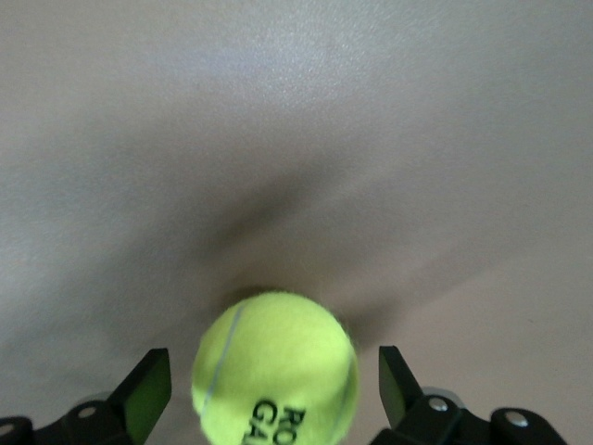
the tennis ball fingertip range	0.041 metres
